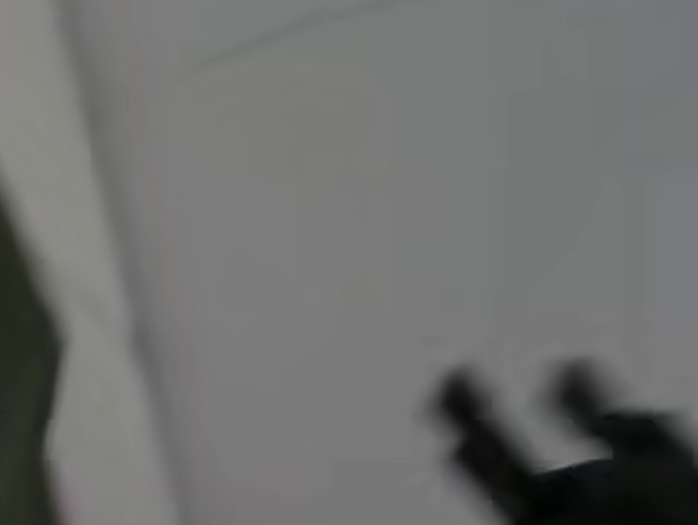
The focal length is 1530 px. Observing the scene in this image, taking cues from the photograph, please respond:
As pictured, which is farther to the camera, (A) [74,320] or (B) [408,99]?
(B) [408,99]

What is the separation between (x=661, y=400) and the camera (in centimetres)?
91.8

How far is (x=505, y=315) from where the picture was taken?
94.6cm

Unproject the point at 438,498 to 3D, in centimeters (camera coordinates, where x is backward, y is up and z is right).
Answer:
(-92.4, -13.7, 5.1)

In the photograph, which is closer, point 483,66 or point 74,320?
point 74,320

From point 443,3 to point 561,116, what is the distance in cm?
11.0

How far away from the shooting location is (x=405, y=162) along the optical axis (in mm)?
984

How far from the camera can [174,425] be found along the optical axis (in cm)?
96.1

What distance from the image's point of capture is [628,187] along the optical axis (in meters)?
0.955

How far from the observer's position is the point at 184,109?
1023 millimetres

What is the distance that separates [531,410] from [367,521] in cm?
11.6

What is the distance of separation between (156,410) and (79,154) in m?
0.175

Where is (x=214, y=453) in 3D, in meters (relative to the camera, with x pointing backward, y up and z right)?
(-0.952, -0.118, -0.083)

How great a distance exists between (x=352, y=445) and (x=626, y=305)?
0.181 meters

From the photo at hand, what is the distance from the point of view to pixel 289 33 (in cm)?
102.3

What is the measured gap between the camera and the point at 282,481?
0.941 metres

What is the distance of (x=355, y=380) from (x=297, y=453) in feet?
0.185

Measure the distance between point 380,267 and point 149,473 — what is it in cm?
19.3

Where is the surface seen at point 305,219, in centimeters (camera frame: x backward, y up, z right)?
(-98.6, 2.7, -2.8)

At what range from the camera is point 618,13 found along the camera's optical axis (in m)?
0.986
